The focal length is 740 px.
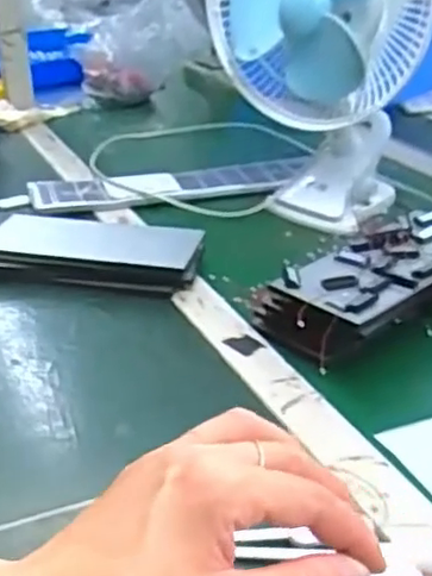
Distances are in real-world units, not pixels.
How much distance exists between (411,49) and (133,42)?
61.1 cm

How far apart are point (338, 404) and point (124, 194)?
16.06 inches

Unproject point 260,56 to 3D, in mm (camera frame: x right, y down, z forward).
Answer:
(37, -213, 727)

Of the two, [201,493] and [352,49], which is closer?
[201,493]

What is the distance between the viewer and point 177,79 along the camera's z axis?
1357 millimetres

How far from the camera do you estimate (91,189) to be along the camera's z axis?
32.60 inches

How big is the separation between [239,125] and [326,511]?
32.66 inches

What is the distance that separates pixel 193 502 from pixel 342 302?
0.318 meters

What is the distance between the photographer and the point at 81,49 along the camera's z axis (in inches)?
48.10

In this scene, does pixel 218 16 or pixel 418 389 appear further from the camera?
pixel 218 16

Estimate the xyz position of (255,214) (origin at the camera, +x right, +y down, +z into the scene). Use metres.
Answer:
(0.039, -0.076, 0.809)

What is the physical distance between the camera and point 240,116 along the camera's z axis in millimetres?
1072

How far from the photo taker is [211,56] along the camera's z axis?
1.317 meters

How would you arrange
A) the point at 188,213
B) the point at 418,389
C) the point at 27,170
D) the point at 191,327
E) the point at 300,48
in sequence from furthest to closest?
the point at 27,170, the point at 188,213, the point at 300,48, the point at 191,327, the point at 418,389

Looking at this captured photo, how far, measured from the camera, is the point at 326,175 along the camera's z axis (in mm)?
799

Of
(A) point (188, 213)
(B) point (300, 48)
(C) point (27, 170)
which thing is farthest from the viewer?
(C) point (27, 170)

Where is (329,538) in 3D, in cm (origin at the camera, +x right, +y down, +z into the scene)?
(4.2, 9.4, 27.4)

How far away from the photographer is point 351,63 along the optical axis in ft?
2.431

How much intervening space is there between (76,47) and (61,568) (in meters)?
1.119

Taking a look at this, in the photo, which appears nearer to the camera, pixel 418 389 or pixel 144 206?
pixel 418 389

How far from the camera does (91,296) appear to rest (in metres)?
0.654

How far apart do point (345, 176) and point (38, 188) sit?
33.1 centimetres

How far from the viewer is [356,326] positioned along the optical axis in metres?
0.526
